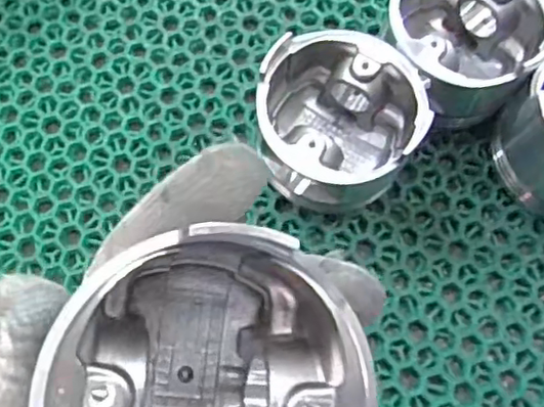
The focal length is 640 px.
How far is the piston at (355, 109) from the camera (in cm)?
28.7
